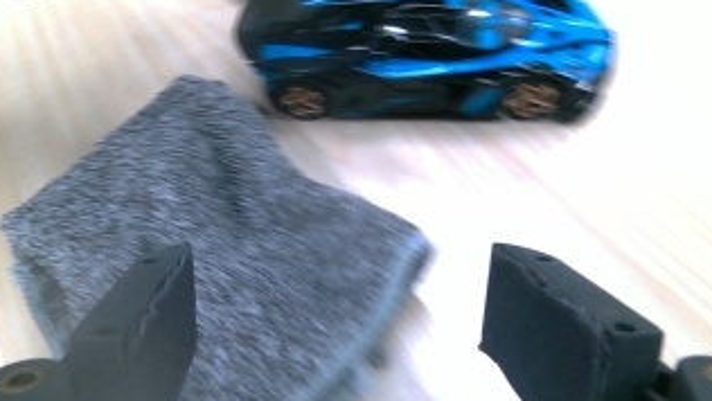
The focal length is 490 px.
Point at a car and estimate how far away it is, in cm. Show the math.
Position in the image: (431, 34)
Opposite edges: (244, 50), (613, 50)
Size in the image = 613 − 244 = 369 px
Real size ≈ 14.4 cm
Depth = focal length × real size / size in the image = 490 × 14.4 / 369 = 19.1 cm
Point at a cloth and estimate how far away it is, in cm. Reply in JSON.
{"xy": [239, 237], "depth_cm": 18.2}
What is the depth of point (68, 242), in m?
0.19
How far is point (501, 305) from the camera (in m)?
0.10
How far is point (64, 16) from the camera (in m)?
0.30
